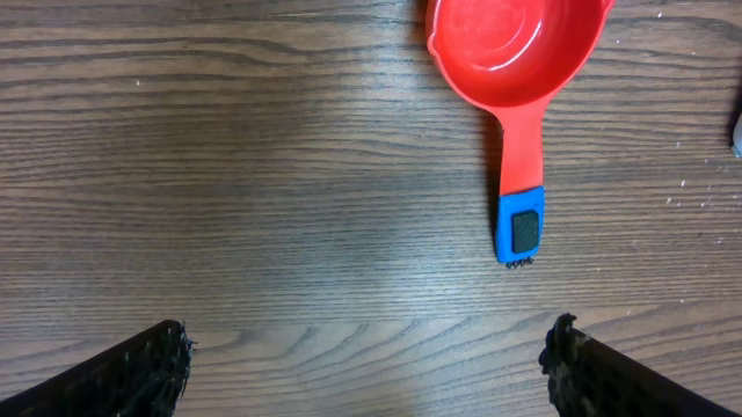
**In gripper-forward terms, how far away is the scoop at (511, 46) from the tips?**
106 millimetres

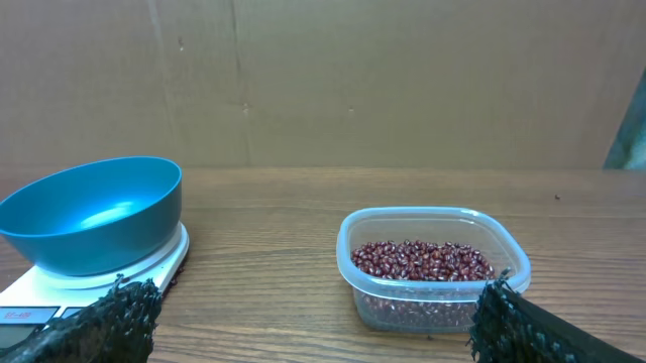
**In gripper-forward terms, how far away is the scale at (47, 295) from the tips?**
165 millimetres

